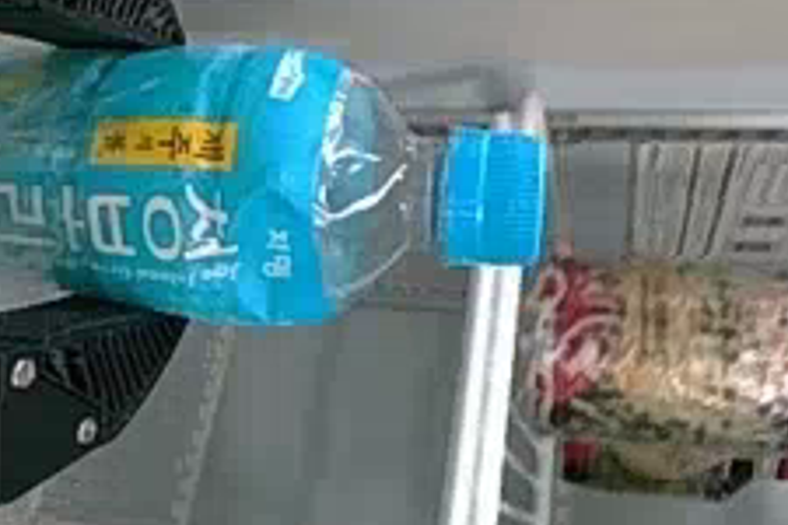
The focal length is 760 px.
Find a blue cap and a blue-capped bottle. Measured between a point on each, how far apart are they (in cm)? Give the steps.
Blue cap: at (488, 215), depth ~ 16.7 cm
Blue-capped bottle: at (204, 180), depth ~ 14.5 cm
Offset in the image plane ~ 5.6 cm
Depth offset = 16.7 - 14.5 = 2.2 cm
Distance = sqrt(offset in the image plane**2 + depth offset**2) = sqrt(5.6**2 + 2.2**2) = 6.0 cm
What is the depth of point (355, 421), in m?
0.586
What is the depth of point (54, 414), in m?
0.135
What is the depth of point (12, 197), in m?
0.159
